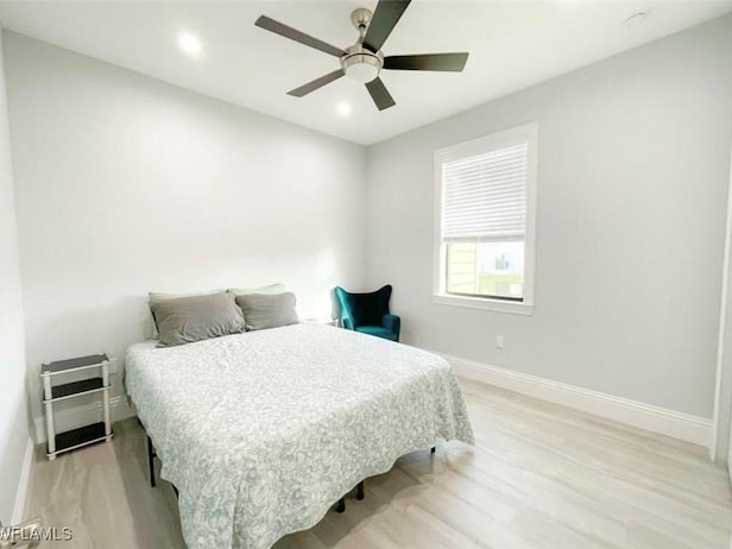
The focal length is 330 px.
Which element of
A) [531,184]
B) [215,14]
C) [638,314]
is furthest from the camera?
[531,184]

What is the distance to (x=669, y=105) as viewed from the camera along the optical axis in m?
2.31

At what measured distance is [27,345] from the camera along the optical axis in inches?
89.2

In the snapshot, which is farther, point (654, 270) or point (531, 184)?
point (531, 184)

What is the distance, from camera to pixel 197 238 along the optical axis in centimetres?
305

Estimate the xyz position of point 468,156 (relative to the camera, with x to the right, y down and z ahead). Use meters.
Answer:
(1.07, -1.23, 3.44)

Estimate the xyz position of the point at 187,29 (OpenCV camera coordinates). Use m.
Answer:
(-1.21, -1.65, 2.20)

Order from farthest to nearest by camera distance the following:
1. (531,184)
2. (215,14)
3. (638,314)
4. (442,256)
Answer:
1. (442,256)
2. (531,184)
3. (638,314)
4. (215,14)

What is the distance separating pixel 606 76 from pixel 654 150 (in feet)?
2.26

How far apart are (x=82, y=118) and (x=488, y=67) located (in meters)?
3.15

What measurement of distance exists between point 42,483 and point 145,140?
2.49 metres

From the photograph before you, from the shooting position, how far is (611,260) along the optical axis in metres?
2.58

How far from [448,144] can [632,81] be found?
157 cm

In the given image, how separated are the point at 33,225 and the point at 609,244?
13.9 ft

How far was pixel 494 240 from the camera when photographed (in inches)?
131

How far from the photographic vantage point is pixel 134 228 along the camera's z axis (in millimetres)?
2688

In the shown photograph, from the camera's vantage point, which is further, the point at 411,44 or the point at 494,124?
the point at 494,124

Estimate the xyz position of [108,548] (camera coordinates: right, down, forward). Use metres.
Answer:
(-1.17, 1.25, 1.48)

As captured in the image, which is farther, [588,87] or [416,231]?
[416,231]

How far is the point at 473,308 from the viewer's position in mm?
3441

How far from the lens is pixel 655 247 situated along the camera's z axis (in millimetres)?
2398

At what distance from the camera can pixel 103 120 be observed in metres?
2.53

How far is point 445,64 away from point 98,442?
11.3 ft
